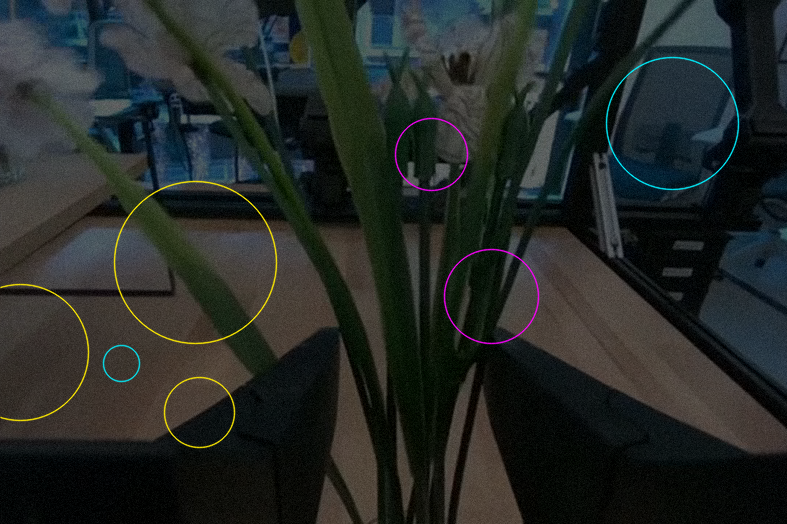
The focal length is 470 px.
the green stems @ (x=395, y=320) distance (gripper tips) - 0.5 inches.
